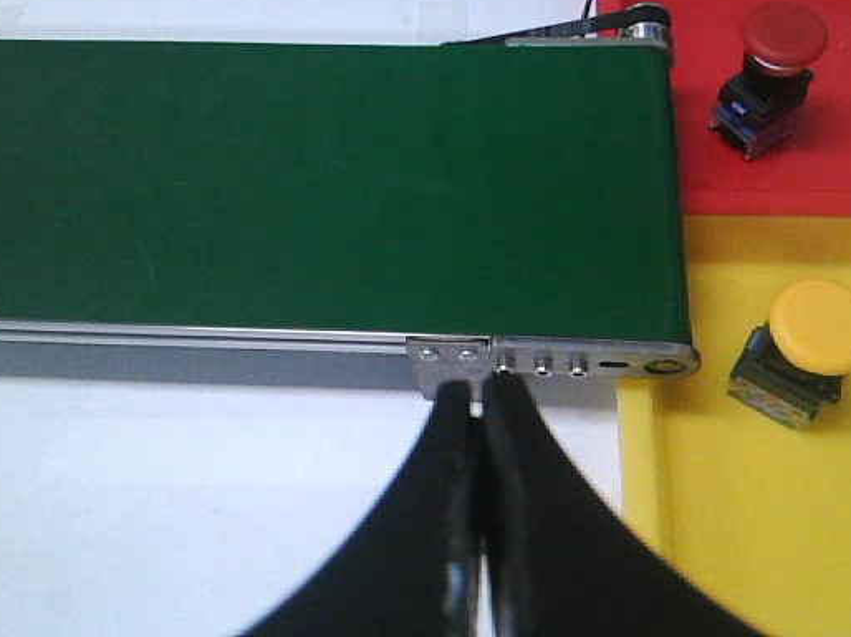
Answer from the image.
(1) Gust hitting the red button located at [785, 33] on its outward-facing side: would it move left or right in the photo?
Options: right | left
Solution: left
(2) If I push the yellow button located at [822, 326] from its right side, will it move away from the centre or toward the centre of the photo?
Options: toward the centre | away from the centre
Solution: toward the centre
